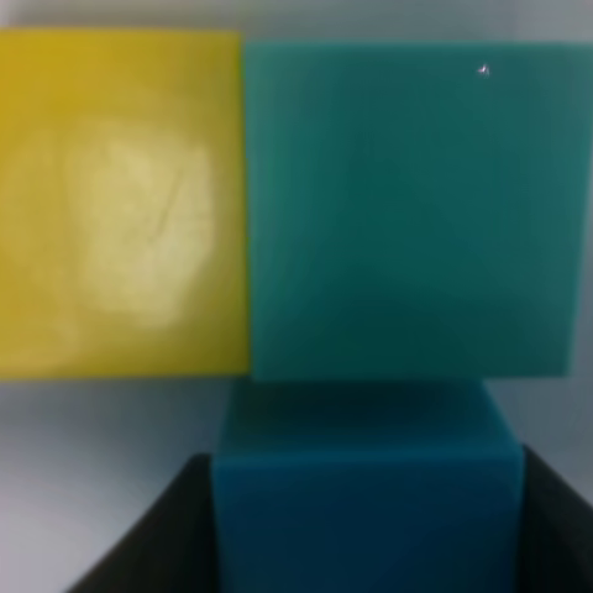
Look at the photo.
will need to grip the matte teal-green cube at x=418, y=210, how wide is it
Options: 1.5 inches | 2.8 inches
1.5 inches
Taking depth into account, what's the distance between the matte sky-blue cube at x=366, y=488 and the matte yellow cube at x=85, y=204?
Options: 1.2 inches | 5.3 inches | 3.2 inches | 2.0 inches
2.0 inches
